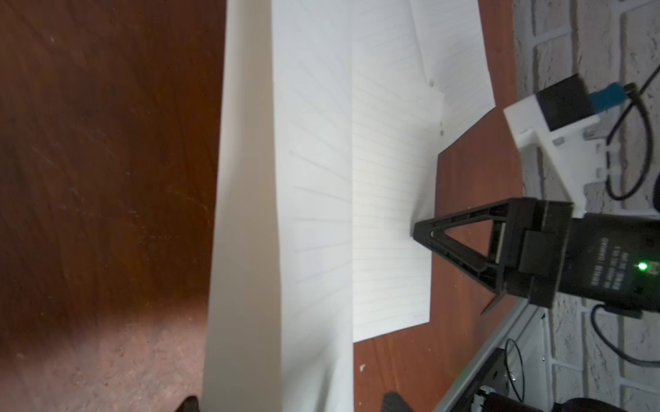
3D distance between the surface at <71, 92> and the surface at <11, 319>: 3.4 inches
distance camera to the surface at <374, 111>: 9.4 inches
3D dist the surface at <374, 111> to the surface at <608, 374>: 25.1 inches
